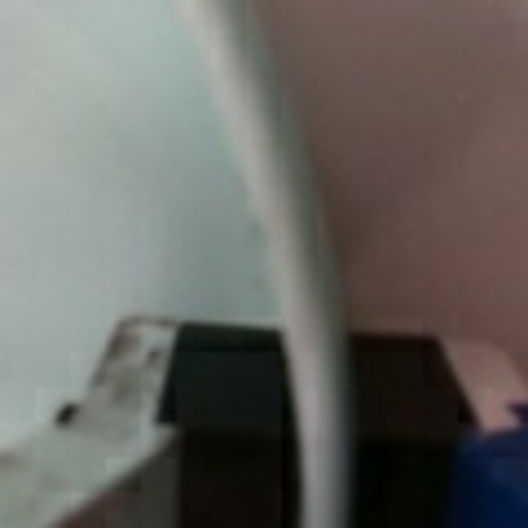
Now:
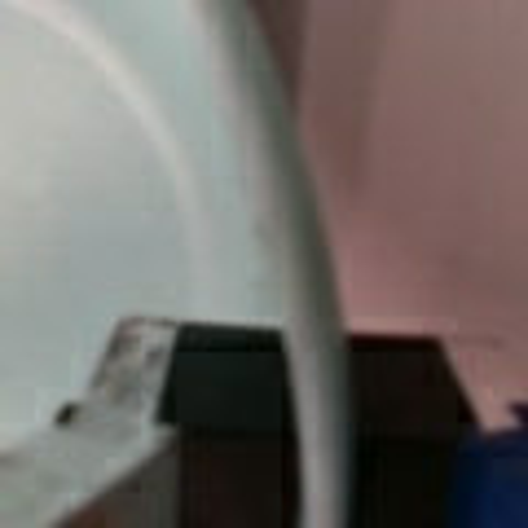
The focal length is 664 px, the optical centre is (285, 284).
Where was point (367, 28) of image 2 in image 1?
out of view
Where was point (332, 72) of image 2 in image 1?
out of view
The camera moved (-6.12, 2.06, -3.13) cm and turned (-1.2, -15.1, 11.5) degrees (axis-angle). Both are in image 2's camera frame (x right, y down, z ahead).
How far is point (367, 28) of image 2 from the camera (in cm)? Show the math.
In image 1: out of view, so can't triangulate
Estimated depth ≈ 16.1 cm
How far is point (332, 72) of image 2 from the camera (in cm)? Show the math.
In image 1: out of view, so can't triangulate
Estimated depth ≈ 16.7 cm
